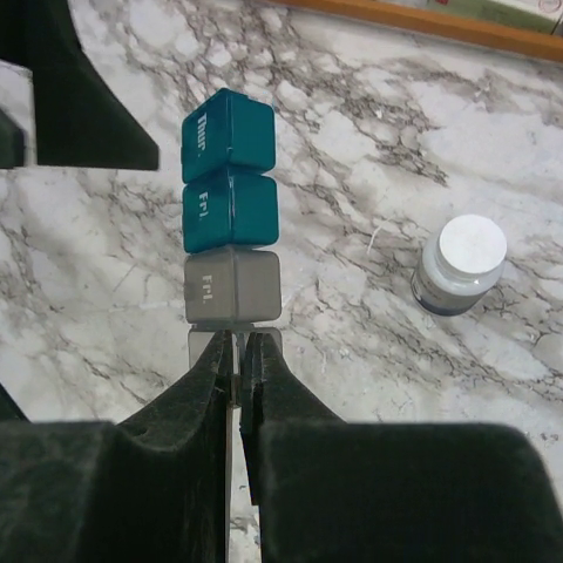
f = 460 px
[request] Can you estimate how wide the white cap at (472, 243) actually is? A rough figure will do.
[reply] About 4 centimeters.
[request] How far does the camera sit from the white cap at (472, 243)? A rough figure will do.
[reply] About 27 centimeters.
